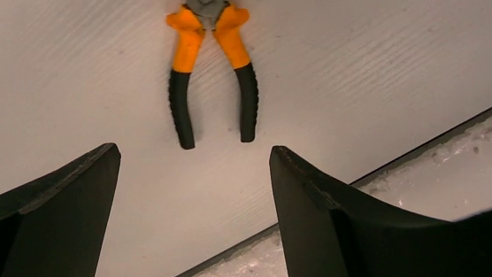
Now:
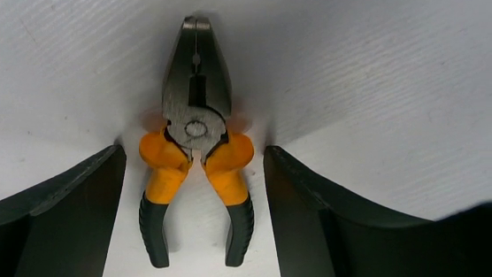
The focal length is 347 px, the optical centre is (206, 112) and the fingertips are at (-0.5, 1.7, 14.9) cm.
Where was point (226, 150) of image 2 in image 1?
[229, 12]
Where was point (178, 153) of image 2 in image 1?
[194, 20]
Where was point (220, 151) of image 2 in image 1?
[225, 14]
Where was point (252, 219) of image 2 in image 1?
[256, 86]
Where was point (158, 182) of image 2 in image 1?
[182, 50]
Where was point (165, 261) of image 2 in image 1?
[191, 142]
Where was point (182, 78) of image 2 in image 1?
out of view
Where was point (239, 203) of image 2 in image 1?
[244, 65]
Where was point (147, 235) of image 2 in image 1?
[175, 111]
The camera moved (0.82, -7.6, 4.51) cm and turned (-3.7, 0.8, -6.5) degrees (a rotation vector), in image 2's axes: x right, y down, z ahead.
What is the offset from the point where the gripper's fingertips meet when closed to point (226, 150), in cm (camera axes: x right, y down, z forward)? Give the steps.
Match in image 1: (229, 12)
Lens distortion: small
Without the rotation = (229, 12) rotated by (3.7, -0.8, 6.5) degrees = (237, -10)
Shift in y = -10 - 150 = -160 px
Pixels from centre = -10 - 112 = -122 px
Depth = (focal length × move down - pixels from centre × move ahead) / shift = (347 × (-7.6) - (-122) × 4.51) / (-160) = (-2637.2 - (-550.22)) / (-160) = -2086.98 / (-160) = 13.0 cm
Right of the camera = (x - centre x) × depth / focal length = (226 - 206) × 13.0 / 347 = 0.7 cm
Down from the camera = (y - centre y) × depth / focal length = (150 - 112) × 13.0 / 347 = 1.4 cm
Offset = (right, down, depth) - fingertips = (0.7, 1.4, 13.0) - (-0.5, 1.7, 14.9) = (1.2, -0.3, -1.9) cm
Between the fingers? maybe
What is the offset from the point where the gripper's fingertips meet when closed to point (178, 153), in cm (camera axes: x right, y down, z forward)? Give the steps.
Match in image 1: (194, 20)
Lens distortion: small
Without the rotation = (194, 20) rotated by (3.7, -0.8, 6.5) degrees = (201, -5)
Shift in y = -5 - 153 = -158 px
Pixels from centre = -5 - 112 = -117 px
Depth = (focal length × move down - pixels from centre × move ahead) / shift = (347 × (-7.6) - (-117) × 4.51) / (-158) = (-2637.2 - (-527.67)) / (-158) = -2109.53 / (-158) = 13.4 cm
Right of the camera = (x - centre x) × depth / focal length = (178 - 206) × 13.4 / 347 = -1.1 cm
Down from the camera = (y - centre y) × depth / focal length = (153 - 112) × 13.4 / 347 = 1.6 cm
Offset = (right, down, depth) - fingertips = (-1.1, 1.6, 13.4) - (-0.5, 1.7, 14.9) = (-0.6, -0.1, -1.5) cm
Between the fingers? maybe
